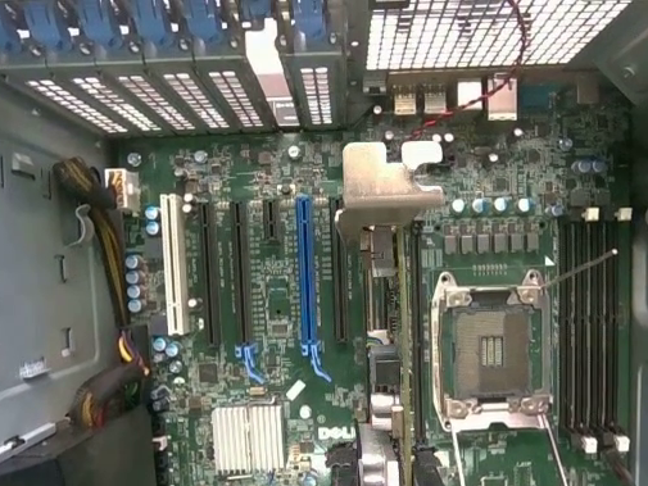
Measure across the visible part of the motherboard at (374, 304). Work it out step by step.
Actual size ≈ 31.6 cm
Edges: (129, 305), (628, 303)
Apparent size = √((628 − 129)² + (305 − 303)²) = 499 px
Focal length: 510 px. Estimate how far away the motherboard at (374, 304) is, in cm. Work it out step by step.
Depth = focal length × actual size / apparent size = 510 × 31.6 / 499 = 32.3 cm
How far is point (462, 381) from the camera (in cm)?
32.3
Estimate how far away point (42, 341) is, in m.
0.24
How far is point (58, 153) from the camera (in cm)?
26.1
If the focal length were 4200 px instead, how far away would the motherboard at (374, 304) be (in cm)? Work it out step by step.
Depth = focal length × actual size / apparent size = 4200 × 31.6 / 499 = 266.0 cm
